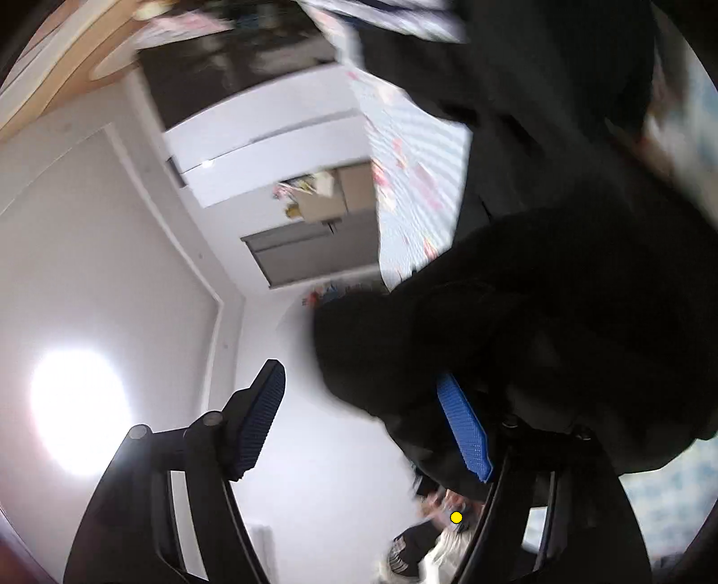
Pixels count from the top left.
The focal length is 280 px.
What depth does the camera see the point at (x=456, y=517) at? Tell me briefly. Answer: The point at (x=456, y=517) sits 298 mm from the camera.
